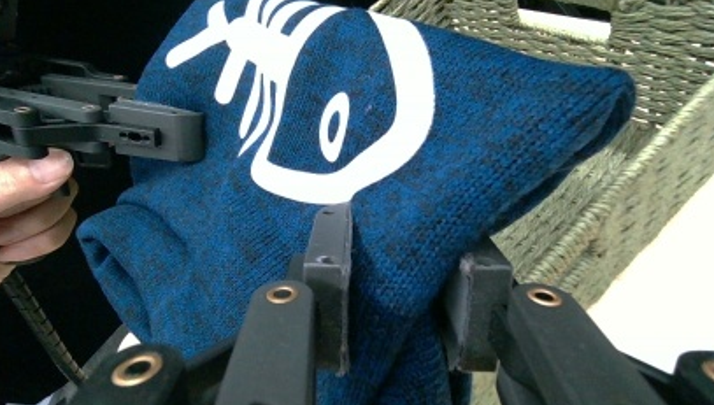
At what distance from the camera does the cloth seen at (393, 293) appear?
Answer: 0.08 m
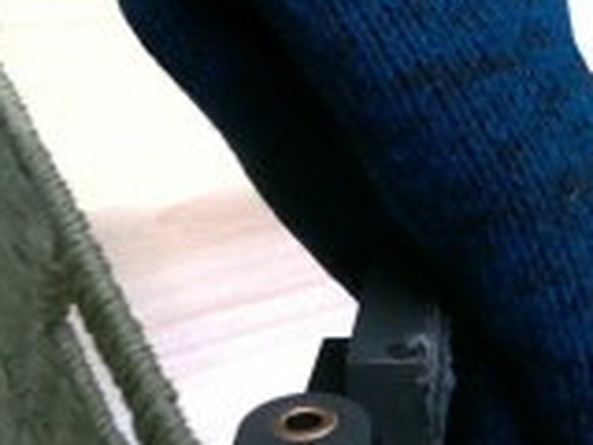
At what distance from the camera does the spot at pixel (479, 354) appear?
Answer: 0.08 m
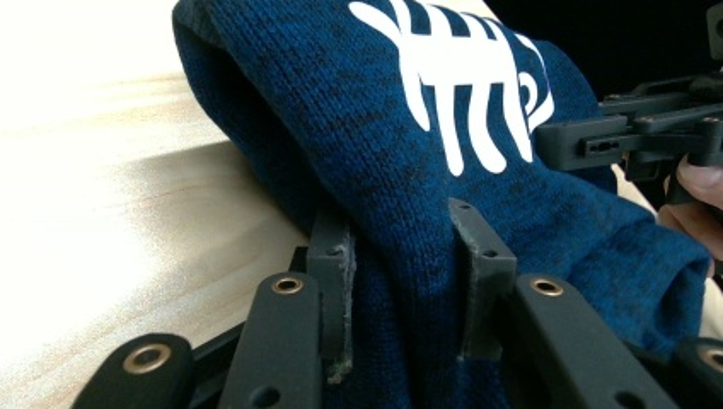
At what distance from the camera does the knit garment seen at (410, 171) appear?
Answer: 0.08 m
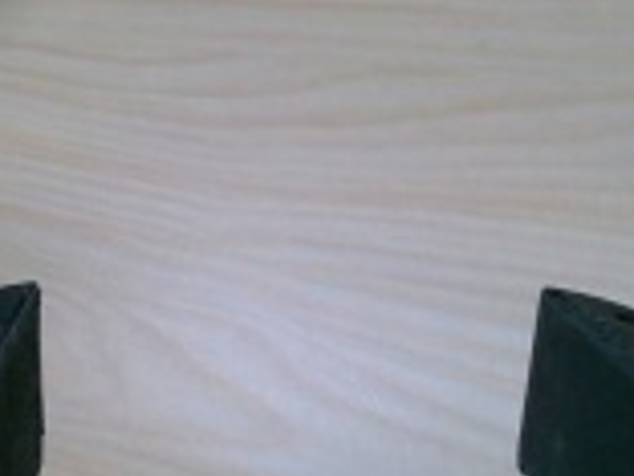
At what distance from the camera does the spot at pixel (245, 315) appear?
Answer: 0.27 m
